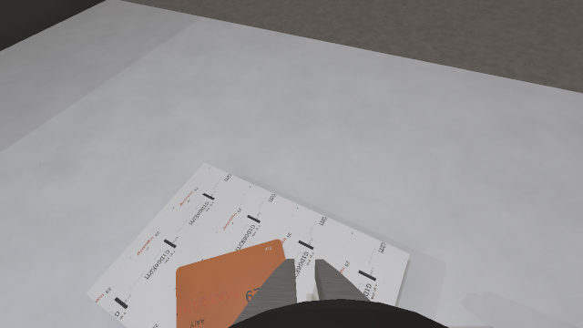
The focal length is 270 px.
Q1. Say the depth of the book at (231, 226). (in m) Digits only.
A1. 0.23

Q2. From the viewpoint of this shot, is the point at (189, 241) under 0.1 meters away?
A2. No.

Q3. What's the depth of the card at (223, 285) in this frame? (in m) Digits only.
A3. 0.20

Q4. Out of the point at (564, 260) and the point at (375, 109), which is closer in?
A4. point at (564, 260)

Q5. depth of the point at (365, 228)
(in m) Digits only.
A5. 0.26

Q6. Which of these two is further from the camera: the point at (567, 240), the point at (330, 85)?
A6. point at (330, 85)

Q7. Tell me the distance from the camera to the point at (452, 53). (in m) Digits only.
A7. 2.07

